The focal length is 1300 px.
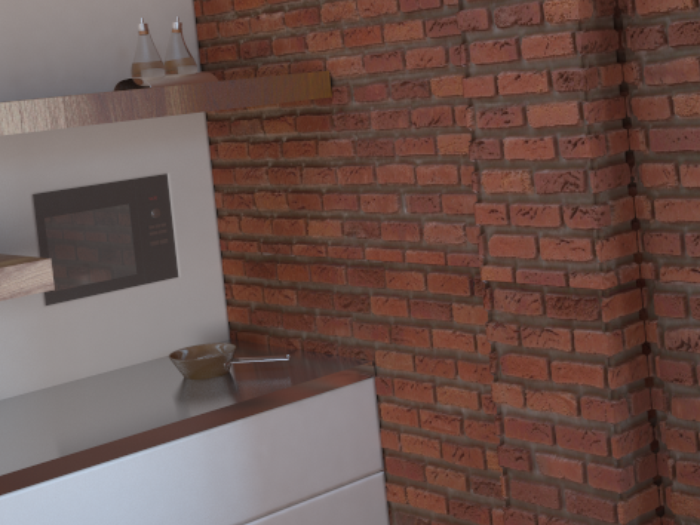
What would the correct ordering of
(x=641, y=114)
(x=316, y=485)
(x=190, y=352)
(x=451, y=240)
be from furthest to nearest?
(x=190, y=352) → (x=316, y=485) → (x=451, y=240) → (x=641, y=114)

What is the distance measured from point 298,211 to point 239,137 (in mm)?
355

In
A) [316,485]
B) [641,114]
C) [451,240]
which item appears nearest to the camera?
[641,114]

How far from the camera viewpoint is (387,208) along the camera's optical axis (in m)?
3.65

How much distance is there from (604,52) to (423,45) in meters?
0.67

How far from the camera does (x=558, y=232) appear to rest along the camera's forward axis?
3.01 meters

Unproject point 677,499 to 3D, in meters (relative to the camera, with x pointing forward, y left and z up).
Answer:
(3.05, -0.76, -0.55)

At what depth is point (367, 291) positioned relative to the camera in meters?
3.80

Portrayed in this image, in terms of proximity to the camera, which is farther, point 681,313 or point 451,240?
point 451,240

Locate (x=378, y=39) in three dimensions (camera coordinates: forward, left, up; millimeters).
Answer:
(3551, -79, 613)

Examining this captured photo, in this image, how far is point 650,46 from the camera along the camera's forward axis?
9.38 feet

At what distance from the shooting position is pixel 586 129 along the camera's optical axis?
9.44ft

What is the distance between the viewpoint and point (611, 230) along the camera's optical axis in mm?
2949

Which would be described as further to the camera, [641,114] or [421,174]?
[421,174]

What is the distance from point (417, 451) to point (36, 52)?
160 cm

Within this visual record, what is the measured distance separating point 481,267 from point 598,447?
0.52 metres

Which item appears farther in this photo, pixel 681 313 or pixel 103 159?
pixel 103 159

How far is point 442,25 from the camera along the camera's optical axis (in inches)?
132

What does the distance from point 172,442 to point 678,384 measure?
1.28 meters

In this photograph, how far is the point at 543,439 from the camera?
3151mm

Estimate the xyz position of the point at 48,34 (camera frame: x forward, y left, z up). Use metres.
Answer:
(3.89, 0.89, 0.67)

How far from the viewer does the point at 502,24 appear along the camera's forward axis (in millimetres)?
3018

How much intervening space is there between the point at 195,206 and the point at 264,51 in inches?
23.3
